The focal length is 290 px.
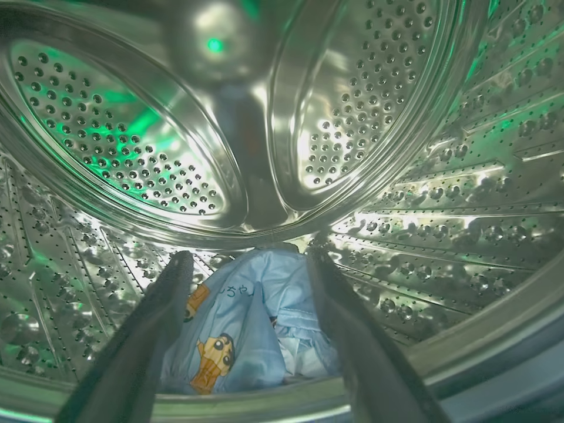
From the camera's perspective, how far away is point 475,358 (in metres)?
0.14

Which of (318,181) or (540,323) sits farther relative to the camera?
(318,181)

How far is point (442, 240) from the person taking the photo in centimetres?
28.8

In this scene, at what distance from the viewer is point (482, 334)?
145 millimetres

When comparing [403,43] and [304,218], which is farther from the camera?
[304,218]

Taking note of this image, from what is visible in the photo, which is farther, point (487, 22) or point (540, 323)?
point (487, 22)

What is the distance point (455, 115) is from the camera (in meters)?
0.32

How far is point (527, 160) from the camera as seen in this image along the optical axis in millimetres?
245

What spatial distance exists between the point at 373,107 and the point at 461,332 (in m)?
0.26

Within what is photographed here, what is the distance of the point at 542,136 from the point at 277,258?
239 millimetres

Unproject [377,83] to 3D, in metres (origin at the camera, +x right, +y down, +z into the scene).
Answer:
(0.105, -0.142, 0.327)

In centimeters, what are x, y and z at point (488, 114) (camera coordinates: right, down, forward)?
(19.5, -9.2, 28.3)

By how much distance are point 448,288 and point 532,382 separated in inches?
5.92

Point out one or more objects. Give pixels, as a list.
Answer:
- drum (118,159)

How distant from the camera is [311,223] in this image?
414 mm

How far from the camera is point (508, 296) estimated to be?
14.6 centimetres

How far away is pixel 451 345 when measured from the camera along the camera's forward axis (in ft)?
0.49

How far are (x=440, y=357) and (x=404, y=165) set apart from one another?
26.0 centimetres
